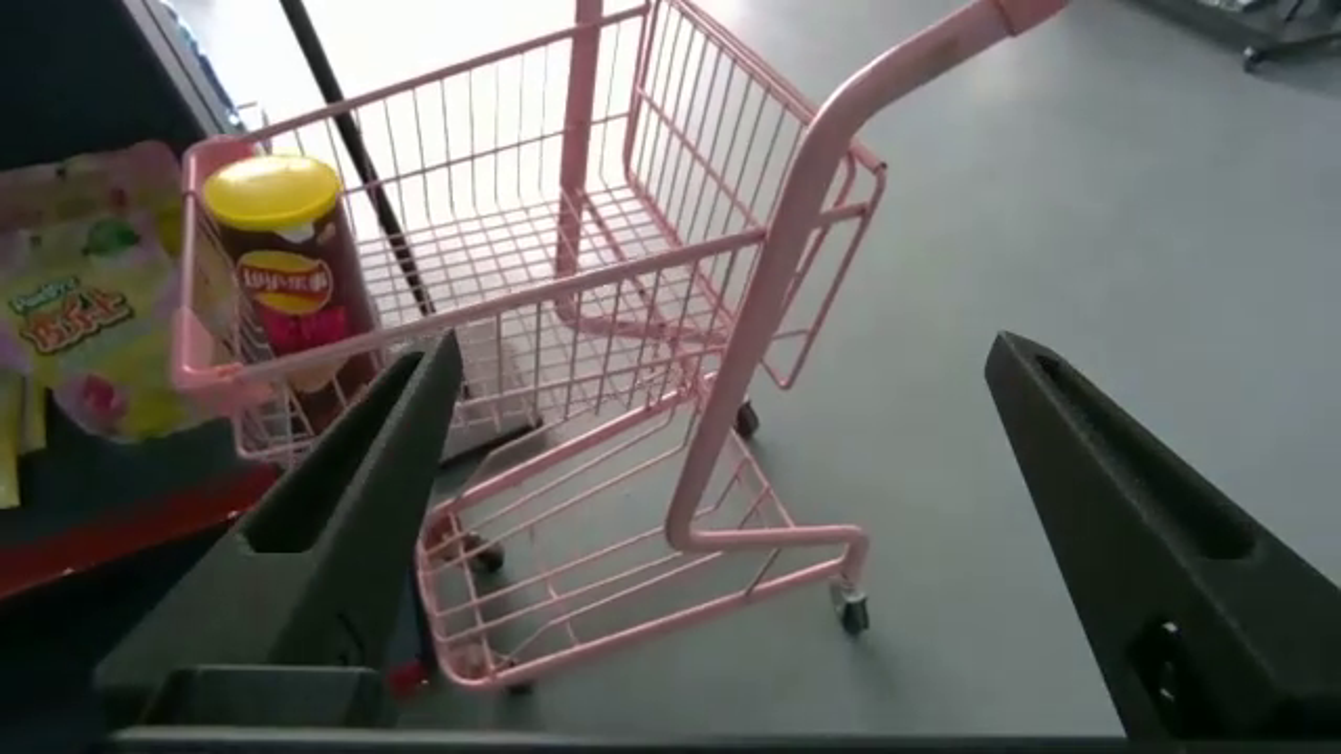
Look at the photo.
Question: Width of the yellow lid please. In cm, please. Answer in a sentence.
Answer: It measures about 7.1 centimetres.

